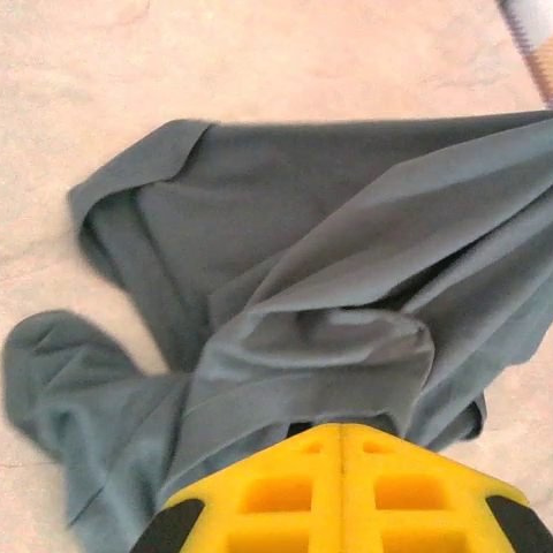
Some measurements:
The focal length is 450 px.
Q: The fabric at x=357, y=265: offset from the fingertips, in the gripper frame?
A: right: 10 mm, then down: 30 mm, then forward: 156 mm
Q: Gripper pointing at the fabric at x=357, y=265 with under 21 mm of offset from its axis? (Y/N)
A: N
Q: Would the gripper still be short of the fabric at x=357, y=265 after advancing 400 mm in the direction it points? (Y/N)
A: N
